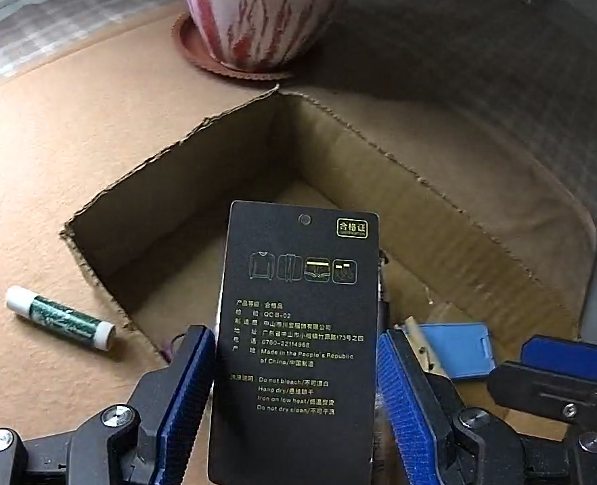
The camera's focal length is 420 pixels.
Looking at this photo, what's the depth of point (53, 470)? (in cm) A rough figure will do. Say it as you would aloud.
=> six centimetres
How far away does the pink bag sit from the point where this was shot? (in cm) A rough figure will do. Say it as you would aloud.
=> not in frame
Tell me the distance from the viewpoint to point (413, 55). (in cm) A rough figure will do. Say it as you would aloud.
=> forty-five centimetres
